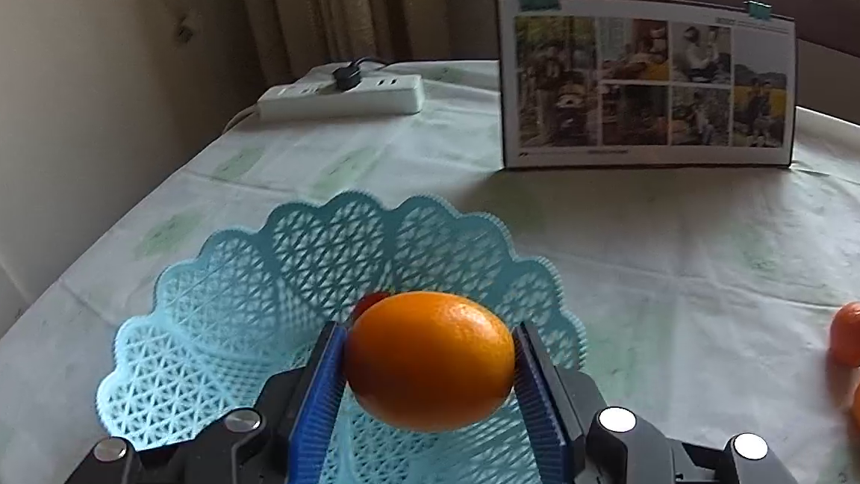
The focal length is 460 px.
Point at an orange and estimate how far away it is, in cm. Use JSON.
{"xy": [431, 362], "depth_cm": 10.2}
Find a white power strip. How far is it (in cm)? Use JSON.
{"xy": [342, 100], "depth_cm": 48.0}
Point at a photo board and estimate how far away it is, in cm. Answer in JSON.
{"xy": [647, 85], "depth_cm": 33.8}
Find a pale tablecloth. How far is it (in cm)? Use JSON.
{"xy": [693, 253], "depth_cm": 27.5}
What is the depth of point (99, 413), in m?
0.150
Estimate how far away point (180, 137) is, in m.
0.720
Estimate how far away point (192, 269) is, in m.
0.231
